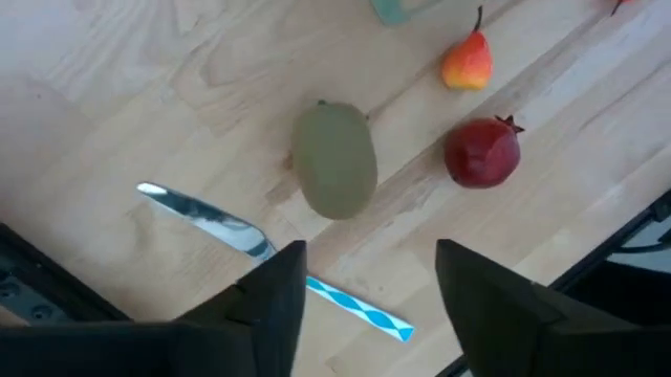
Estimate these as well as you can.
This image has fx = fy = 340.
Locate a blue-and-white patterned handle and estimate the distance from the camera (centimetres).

column 363, row 310, 26 centimeters

